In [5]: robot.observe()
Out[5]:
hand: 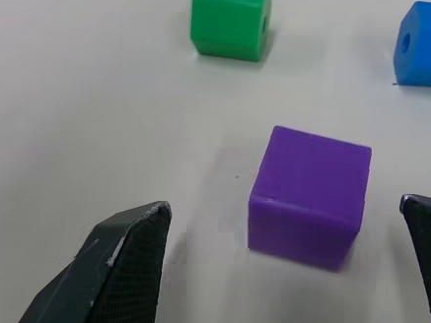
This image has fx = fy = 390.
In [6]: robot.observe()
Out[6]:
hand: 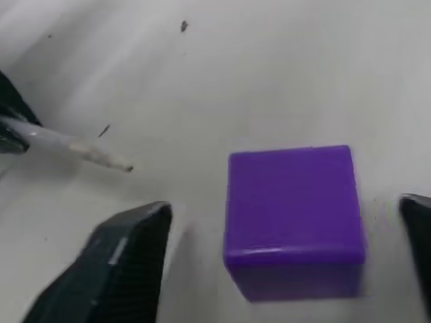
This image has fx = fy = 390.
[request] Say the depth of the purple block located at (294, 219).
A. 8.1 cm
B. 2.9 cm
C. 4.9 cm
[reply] A
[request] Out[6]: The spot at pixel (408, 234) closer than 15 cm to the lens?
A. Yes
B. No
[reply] A
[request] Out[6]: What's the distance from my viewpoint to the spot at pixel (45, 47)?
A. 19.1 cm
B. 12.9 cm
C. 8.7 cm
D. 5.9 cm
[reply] A
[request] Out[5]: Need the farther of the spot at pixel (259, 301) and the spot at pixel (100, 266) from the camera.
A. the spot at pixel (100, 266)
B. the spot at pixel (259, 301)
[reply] B
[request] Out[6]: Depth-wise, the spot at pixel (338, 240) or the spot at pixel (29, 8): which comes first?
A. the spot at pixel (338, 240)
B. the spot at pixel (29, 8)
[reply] A
